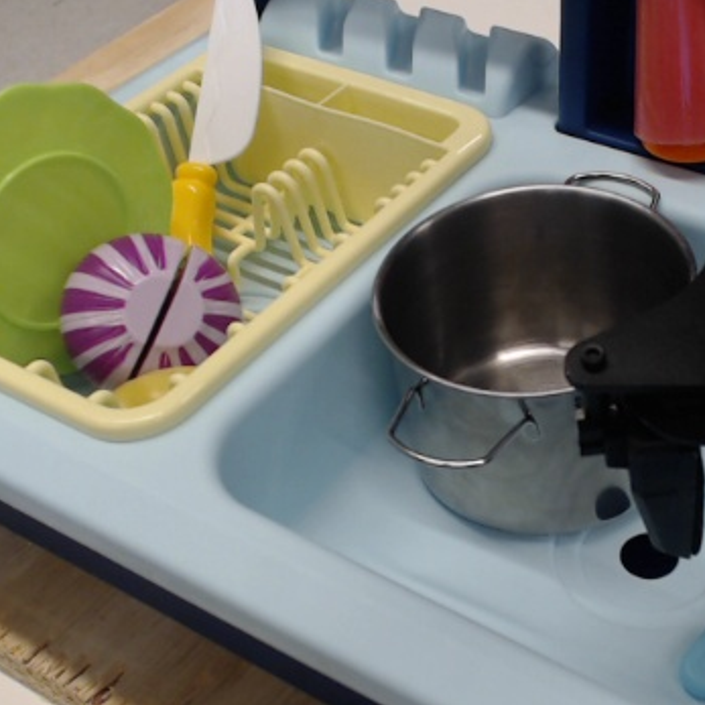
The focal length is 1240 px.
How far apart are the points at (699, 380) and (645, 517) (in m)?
0.045
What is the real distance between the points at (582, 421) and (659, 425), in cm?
1.8
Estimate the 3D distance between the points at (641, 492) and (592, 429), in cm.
1.8
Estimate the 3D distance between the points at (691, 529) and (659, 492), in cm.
2.0
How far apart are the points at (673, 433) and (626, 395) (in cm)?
1.3
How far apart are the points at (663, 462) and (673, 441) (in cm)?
0.5
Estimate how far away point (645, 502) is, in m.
0.277
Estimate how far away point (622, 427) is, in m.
0.270
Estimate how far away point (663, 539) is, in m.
0.293
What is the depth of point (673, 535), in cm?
29.1
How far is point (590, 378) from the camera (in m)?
0.256
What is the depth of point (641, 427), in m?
0.265
